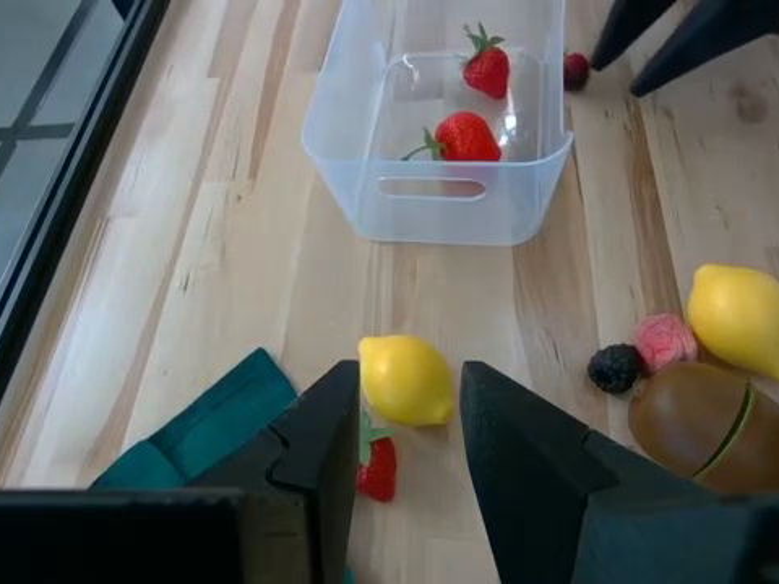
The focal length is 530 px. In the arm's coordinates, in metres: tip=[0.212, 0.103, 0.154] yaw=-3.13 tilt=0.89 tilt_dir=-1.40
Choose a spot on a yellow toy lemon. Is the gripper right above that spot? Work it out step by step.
Yellow toy lemon: at (406, 375)
Going straight down, the gripper lands at: (464, 510)
Error right in the picture ≈ -0.021 m
Error up in the picture ≈ 0.058 m
Picture right, in the arm's axes = (cos(yaw), sin(yaw)) = (cos(-3.13), sin(-3.13)) = (-1.000, -0.012)
Picture up, in the arm's axes = (-sin(yaw), cos(yaw)) = (0.012, -1.000)
Move = error right · picture right + error up · picture up = -0.021 · (-1.000, -0.012) + 0.058 · (0.012, -1.000) = (0.022, -0.058) m
Goal = tip + move = (0.212, 0.103) + (0.022, -0.058) = (0.234, 0.045) m
Distance to move = √(0.022² + (-0.058)²) = 0.062 m
Lined up (within 0.02 m)? 0.062 ≥ 0.02, so no
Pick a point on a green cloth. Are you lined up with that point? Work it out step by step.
Green cloth: at (247, 398)
Going straight down, the gripper lands at: (464, 510)
Error right in the picture ≈ -0.117 m
Error up in the picture ≈ 0.063 m
Picture right, in the arm's axes = (cos(yaw), sin(yaw)) = (cos(-3.13), sin(-3.13)) = (-1.000, -0.012)
Picture up, in the arm's axes = (-sin(yaw), cos(yaw)) = (0.012, -1.000)
Move = error right · picture right + error up · picture up = -0.117 · (-1.000, -0.012) + 0.063 · (0.012, -1.000) = (0.118, -0.062) m
Goal = tip + move = (0.212, 0.103) + (0.118, -0.062) = (0.330, 0.041) m
Distance to move = √(0.118² + (-0.062)²) = 0.133 m
Lined up (within 0.02 m)? 0.133 ≥ 0.02, so no
